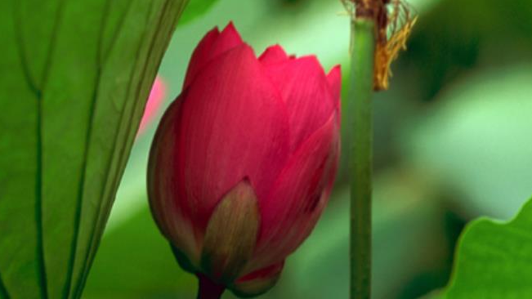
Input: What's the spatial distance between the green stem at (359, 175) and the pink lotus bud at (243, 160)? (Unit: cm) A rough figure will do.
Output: About 5 cm.
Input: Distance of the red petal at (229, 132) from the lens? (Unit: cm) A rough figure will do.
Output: About 73 cm.
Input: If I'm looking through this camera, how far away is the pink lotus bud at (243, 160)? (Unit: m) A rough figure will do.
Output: I'd say 0.73 m.
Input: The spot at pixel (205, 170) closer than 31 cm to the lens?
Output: nope
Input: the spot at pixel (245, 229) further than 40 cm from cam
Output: yep
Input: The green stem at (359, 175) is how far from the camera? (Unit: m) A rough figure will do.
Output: Its depth is about 0.73 m.
